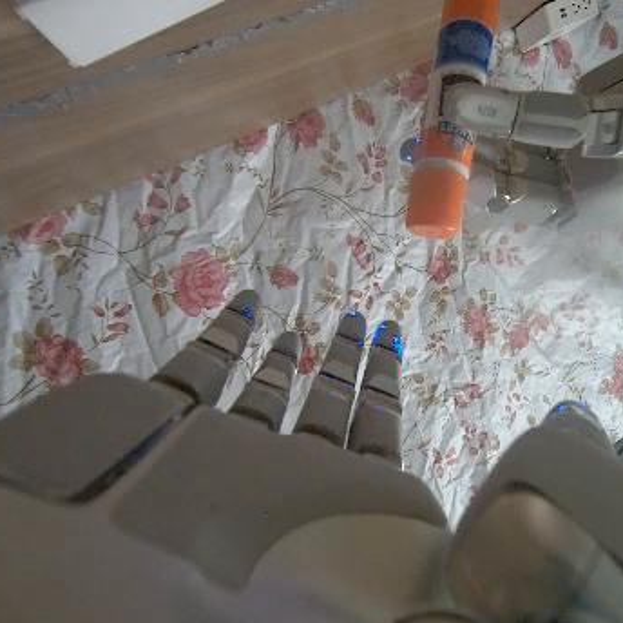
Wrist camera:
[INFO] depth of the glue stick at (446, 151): 19 centimeters
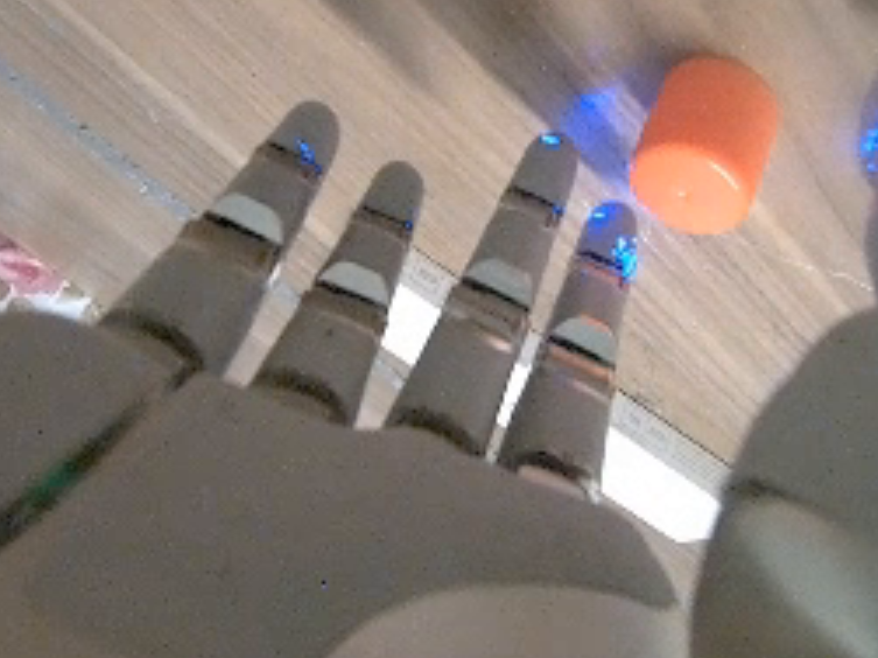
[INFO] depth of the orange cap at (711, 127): 16 centimeters
